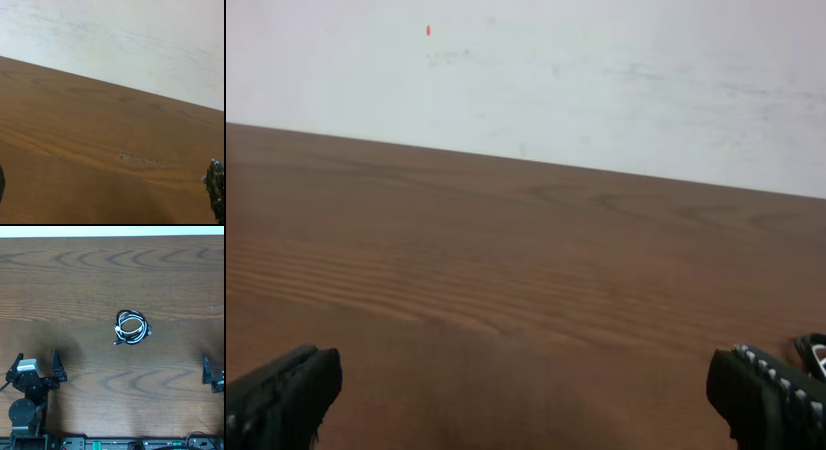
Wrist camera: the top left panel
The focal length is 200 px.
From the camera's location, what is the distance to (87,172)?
0.307m

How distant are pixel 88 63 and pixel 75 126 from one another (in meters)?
0.255

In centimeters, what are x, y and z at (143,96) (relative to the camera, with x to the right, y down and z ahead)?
(8.8, -4.5, 58.0)

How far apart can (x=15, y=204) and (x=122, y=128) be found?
24.2cm

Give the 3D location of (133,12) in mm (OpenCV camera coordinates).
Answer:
(54, -251, 510)

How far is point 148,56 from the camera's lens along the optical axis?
0.560m

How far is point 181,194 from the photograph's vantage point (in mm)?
311

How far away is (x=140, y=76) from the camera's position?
0.590 metres

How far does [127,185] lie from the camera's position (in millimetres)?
302

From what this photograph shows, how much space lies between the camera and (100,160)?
33.3 centimetres

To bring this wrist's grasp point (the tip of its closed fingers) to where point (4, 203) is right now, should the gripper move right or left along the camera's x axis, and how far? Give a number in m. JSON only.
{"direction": "left", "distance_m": 0.126}

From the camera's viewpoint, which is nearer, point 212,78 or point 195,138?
point 195,138

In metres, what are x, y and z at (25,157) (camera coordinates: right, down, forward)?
(-0.133, 0.070, 0.303)

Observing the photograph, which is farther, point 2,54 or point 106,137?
point 2,54

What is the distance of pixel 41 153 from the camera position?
0.318 m

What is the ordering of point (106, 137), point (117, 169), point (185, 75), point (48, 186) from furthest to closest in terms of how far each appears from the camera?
1. point (185, 75)
2. point (106, 137)
3. point (117, 169)
4. point (48, 186)

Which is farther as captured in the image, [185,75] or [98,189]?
[185,75]

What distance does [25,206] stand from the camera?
24.1 centimetres

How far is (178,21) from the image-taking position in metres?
0.509

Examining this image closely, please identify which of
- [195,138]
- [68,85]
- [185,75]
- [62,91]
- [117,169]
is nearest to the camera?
[117,169]

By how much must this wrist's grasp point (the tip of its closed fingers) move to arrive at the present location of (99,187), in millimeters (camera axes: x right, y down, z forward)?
(-13, 73, 193)

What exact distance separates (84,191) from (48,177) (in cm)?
5.6

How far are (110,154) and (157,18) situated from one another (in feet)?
1.201

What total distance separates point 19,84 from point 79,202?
0.348 m

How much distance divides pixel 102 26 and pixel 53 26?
0.454 ft

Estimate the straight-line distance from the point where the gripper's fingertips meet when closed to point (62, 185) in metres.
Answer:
0.205

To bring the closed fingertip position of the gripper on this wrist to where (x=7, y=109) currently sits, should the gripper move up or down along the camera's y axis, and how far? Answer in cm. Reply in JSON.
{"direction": "up", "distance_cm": 3.9}
